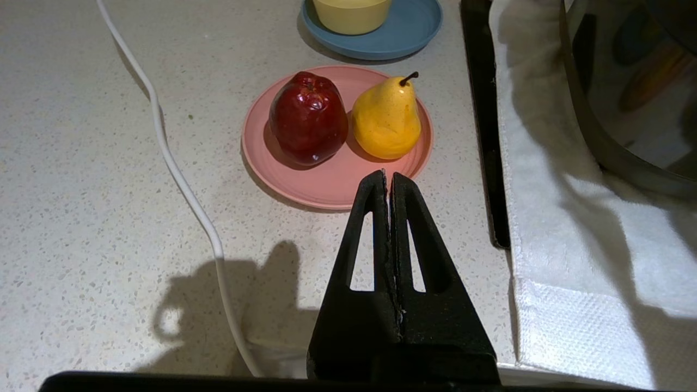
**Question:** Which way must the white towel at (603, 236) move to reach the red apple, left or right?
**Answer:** left

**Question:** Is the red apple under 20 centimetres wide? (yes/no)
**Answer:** yes

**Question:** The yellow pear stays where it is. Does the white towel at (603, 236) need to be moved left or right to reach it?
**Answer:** left

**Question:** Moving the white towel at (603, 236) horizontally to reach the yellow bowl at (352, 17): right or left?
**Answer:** left

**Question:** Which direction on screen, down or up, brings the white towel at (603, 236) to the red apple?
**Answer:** up

